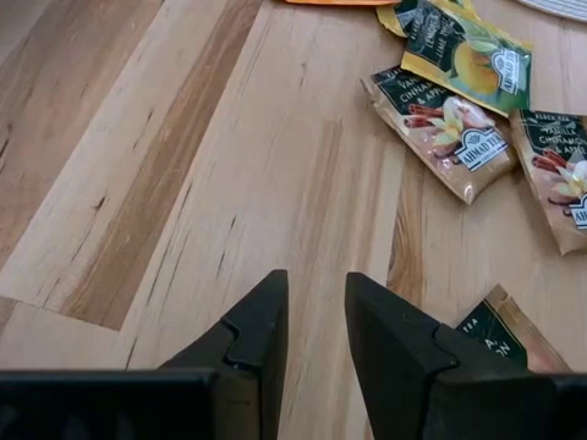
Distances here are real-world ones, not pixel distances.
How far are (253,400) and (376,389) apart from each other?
3.8 cm

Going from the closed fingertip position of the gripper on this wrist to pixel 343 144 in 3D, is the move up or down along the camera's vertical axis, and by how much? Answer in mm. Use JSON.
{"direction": "up", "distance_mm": 54}

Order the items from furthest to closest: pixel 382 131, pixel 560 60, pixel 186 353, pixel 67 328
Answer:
pixel 560 60 > pixel 382 131 > pixel 67 328 > pixel 186 353

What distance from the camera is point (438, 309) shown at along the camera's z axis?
15.5cm

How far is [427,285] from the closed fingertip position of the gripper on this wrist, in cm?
6.7

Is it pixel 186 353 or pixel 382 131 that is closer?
pixel 186 353

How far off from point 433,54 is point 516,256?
0.107 metres

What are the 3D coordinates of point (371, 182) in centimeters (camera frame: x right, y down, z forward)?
(3.4, -1.6, 17.3)

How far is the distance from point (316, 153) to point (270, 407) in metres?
0.120

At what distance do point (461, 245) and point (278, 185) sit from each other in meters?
0.082

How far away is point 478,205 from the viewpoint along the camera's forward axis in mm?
180

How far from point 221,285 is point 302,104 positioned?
9.2 cm

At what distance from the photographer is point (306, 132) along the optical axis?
177 mm

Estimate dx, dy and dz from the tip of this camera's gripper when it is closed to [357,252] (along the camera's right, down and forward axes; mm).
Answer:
(17, -7, 49)

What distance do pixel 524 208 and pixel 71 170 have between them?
0.639ft

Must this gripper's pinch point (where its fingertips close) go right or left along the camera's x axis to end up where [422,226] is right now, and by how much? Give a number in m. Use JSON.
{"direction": "right", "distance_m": 0.046}

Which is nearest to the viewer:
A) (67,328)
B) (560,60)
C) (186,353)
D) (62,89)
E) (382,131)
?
(186,353)

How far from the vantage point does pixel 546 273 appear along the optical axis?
172mm

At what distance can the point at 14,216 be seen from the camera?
0.136 m

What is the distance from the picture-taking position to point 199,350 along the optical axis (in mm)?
63

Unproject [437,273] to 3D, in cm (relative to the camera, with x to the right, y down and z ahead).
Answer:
(5.8, 2.2, 16.2)

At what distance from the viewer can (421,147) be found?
0.180 m

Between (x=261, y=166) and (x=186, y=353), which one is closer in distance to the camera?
(x=186, y=353)

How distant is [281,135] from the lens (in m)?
0.174

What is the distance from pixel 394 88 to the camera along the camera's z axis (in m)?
0.191

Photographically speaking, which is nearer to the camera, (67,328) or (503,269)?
(67,328)

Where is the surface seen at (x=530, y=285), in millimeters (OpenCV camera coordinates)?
(100, 28, 168)
